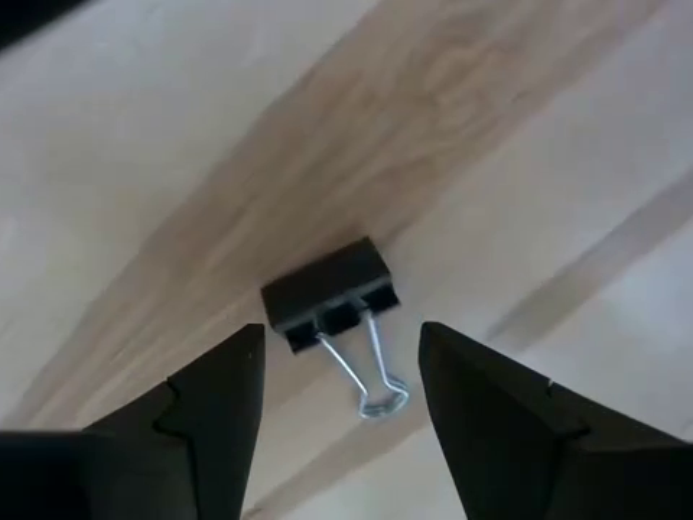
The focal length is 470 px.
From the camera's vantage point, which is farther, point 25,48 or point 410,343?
point 410,343

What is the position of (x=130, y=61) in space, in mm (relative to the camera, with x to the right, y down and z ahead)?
(-47, -43, 98)

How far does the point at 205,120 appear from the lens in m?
0.11

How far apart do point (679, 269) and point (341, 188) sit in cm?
11.3

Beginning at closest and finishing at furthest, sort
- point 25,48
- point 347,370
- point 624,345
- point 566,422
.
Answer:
1. point 566,422
2. point 25,48
3. point 347,370
4. point 624,345

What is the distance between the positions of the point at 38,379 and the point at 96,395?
0.02m

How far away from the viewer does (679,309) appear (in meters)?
0.16

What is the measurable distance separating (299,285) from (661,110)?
0.351 ft

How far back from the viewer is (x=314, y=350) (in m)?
0.14

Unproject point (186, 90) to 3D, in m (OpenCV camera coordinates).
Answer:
(-0.036, -0.038, 0.102)

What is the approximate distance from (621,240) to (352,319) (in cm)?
8.5

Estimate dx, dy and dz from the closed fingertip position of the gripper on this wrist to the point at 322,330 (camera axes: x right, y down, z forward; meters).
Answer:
(-0.006, -0.002, 0.011)

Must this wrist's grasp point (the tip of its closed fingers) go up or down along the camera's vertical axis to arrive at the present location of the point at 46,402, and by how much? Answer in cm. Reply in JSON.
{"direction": "down", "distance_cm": 2.0}

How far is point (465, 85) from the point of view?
117 millimetres

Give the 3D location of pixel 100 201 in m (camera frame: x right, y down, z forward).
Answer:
(-0.059, -0.014, 0.107)

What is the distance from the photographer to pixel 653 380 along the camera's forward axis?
6.77 inches

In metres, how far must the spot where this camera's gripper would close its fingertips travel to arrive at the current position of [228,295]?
0.04

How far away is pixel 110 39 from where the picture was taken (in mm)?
95

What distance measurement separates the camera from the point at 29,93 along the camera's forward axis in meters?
0.10

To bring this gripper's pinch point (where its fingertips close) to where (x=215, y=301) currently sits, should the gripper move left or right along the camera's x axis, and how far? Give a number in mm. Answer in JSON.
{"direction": "left", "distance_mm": 35}

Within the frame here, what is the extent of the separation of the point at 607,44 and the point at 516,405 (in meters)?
0.10

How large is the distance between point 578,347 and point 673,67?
8.4 centimetres

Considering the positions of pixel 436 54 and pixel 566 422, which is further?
pixel 436 54

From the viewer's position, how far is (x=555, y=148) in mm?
129

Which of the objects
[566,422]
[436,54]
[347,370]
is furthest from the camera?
[347,370]

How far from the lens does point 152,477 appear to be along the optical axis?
0.144 feet

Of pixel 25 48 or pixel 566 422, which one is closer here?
pixel 566 422
